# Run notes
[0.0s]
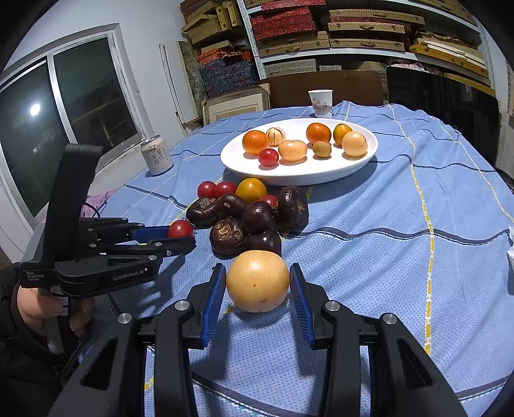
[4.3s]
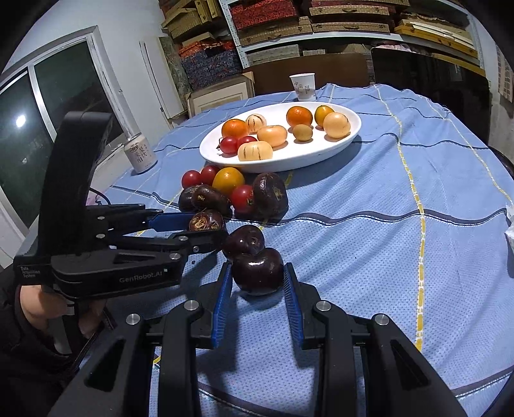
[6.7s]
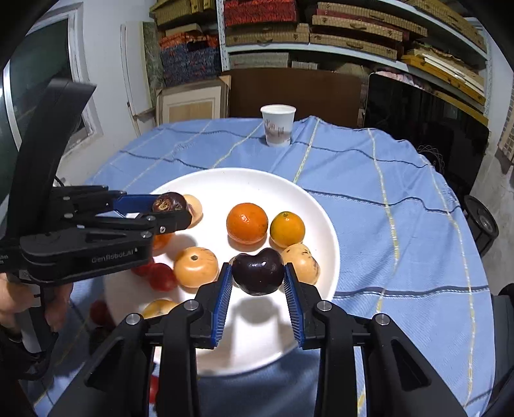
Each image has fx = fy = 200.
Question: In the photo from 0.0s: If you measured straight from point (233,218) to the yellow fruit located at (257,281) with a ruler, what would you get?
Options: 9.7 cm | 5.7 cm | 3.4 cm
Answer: 9.7 cm

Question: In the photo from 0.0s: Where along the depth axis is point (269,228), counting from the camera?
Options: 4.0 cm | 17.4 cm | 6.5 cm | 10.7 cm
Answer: 17.4 cm

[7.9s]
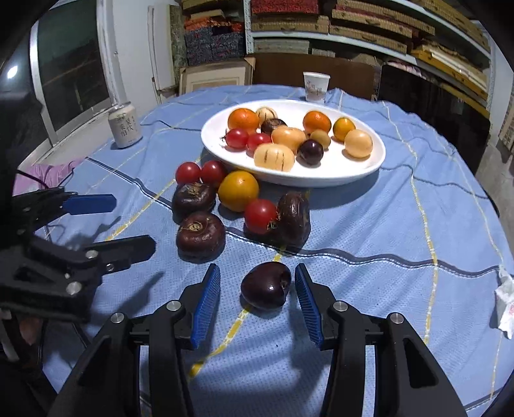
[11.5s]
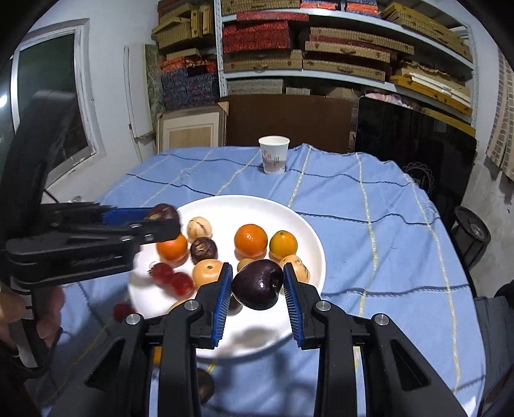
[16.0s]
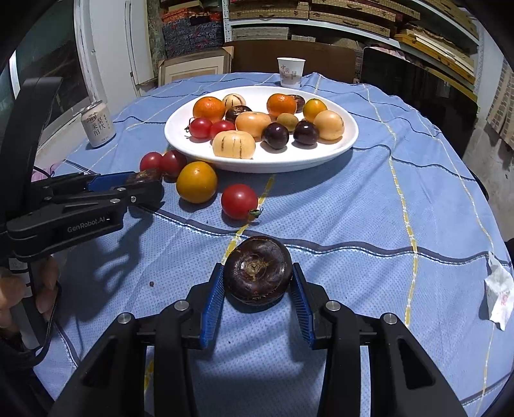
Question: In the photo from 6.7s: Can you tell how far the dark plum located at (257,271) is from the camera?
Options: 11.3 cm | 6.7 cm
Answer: 11.3 cm

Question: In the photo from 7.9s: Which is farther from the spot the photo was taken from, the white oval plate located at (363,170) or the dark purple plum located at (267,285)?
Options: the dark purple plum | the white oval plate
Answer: the white oval plate

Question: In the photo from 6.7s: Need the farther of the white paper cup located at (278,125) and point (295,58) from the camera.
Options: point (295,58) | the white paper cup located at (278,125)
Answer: point (295,58)

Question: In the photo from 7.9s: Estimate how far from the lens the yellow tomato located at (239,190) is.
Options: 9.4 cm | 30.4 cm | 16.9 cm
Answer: 16.9 cm

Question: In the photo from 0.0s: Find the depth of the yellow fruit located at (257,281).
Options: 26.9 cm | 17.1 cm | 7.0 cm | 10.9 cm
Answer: 10.9 cm

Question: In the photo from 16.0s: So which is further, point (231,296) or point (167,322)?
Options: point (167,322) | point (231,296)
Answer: point (231,296)

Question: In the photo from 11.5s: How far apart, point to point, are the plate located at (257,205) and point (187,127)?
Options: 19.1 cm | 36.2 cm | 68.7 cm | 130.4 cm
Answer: 130.4 cm

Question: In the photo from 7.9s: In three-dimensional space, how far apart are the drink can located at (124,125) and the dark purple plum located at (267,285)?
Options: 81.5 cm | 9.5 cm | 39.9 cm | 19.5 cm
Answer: 39.9 cm

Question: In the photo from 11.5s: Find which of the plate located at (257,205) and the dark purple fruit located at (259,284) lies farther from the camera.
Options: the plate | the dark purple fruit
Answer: the plate

